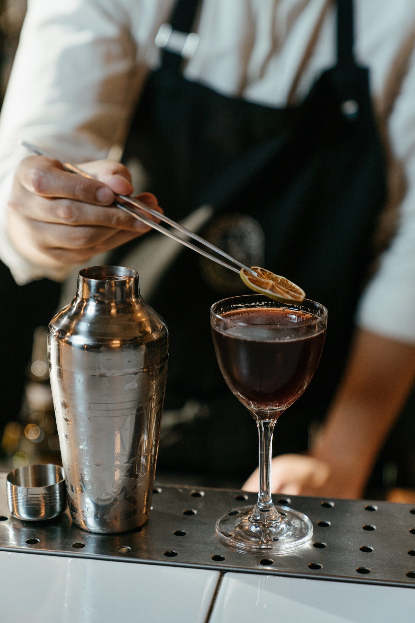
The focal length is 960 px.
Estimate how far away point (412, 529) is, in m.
0.63
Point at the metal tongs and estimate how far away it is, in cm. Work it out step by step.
Location: (158, 215)
Edge pixels: (22, 142), (255, 275)
Span in the image = √((255 - 22)² + (275 - 142)²) = 268 px
Physical span ≈ 18.4 cm
Depth = focal length · physical span / span in the image = 960 · 18.4 / 268 = 65.9 cm
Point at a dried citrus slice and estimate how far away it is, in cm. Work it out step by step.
Location: (272, 285)
Edge pixels: (240, 272), (303, 298)
Span in the image = √((303 - 240)² + (298 - 272)²) = 68 px
Physical span ≈ 4.4 cm
Depth = focal length · physical span / span in the image = 960 · 4.4 / 68 = 62.1 cm
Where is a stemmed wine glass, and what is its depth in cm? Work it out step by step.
Location: (266, 391)
Edge pixels: (263, 548), (266, 297)
Span in the image = √((266 - 263)² + (548 - 297)²) = 251 px
Physical span ≈ 15.8 cm
Depth = focal length · physical span / span in the image = 960 · 15.8 / 251 = 60.4 cm
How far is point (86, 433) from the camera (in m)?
0.60
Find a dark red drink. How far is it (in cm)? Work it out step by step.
Location: (268, 354)
Edge pixels: (218, 360), (321, 347)
Span in the image = √((321 - 218)² + (360 - 347)²) = 104 px
Physical span ≈ 6.5 cm
Depth = focal length · physical span / span in the image = 960 · 6.5 / 104 = 60.0 cm
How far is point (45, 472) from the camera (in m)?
0.65
